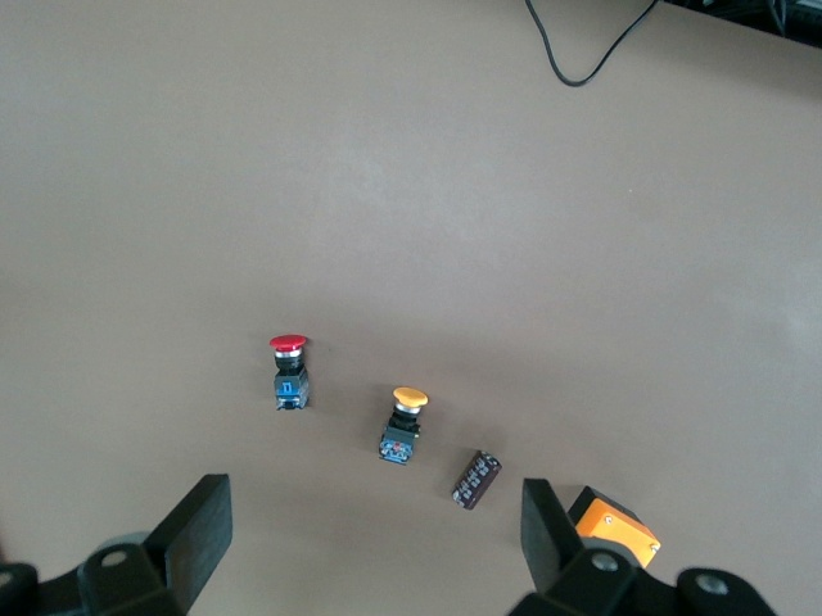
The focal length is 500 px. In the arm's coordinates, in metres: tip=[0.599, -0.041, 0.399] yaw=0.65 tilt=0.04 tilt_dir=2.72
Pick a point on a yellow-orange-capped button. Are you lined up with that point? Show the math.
Yellow-orange-capped button: pixel (412, 398)
Going straight down, the gripper lands at: (407, 332)
Error right in the image ≈ 0.006 m
Error up in the image ≈ -0.068 m
Image right, in the arm's axes = (cos(yaw), sin(yaw)) = (cos(0.65), sin(0.65)) = (0.796, 0.605)
Image up, in the arm's axes = (-sin(yaw), cos(yaw)) = (-0.605, 0.796)
Move = error right × image right + error up × image up = 0.006 × (0.796, 0.605) + (-0.068) × (-0.605, 0.796) = (0.046, -0.050) m
Goal = tip + move = (0.599, -0.041) + (0.046, -0.050) = (0.645, -0.091) m
Length of the move = √(0.046² + (-0.050)²) = 0.068 m
Lined up (within 0.02 m)? 0.068 ≥ 0.02, so no
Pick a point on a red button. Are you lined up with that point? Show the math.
Red button: pixel (287, 343)
Going straight down, the gripper lands at: (407, 332)
Error right in the image ≈ -0.129 m
Error up in the image ≈ -0.006 m
Image right, in the arm's axes = (cos(yaw), sin(yaw)) = (cos(0.65), sin(0.65)) = (0.796, 0.605)
Image up, in the arm's axes = (-sin(yaw), cos(yaw)) = (-0.605, 0.796)
Move = error right × image right + error up × image up = -0.129 × (0.796, 0.605) + (-0.006) × (-0.605, 0.796) = (-0.099, -0.083) m
Goal = tip + move = (0.599, -0.041) + (-0.099, -0.083) = (0.500, -0.124) m
Length of the move = √((-0.099)² + (-0.083)²) = 0.129 m
Lined up (within 0.02 m)? 0.129 ≥ 0.02, so no
